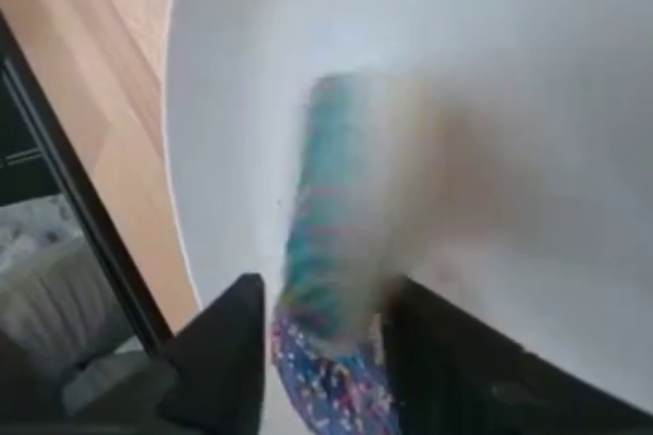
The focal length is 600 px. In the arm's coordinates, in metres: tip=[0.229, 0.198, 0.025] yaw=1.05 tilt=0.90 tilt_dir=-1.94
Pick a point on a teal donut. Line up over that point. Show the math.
Teal donut: at (332, 222)
Going straight down, the gripper lands at: (417, 256)
Gap right in the picture ≈ 0.006 m (measured parallel to the ground, though from here the point appears left of the landing spot)
Gap up in the picture ≈ 0.020 m
Picture right, in the arm's axes = (cos(yaw), sin(yaw)) = (cos(1.05), sin(1.05)) = (0.498, 0.867)
Picture up, in the arm's axes = (-sin(yaw), cos(yaw)) = (-0.867, 0.498)
Move = gap right × picture right + gap up × picture up = 0.006 × (0.498, 0.867) + 0.020 × (-0.867, 0.498) = (-0.014, 0.015) m
Goal = tip + move = (0.229, 0.198) + (-0.014, 0.015) = (0.215, 0.213) m
Distance to move = √((-0.014)² + 0.015²) = 0.021 m
Lined up already (within 0.02 m)? 0.021 ≥ 0.02, so no
